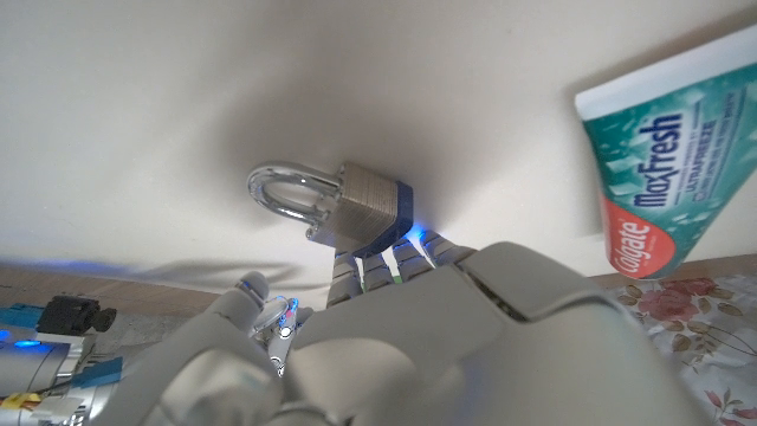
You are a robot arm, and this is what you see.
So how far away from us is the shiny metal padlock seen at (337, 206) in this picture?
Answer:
109mm
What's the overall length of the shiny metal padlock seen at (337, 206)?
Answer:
70mm
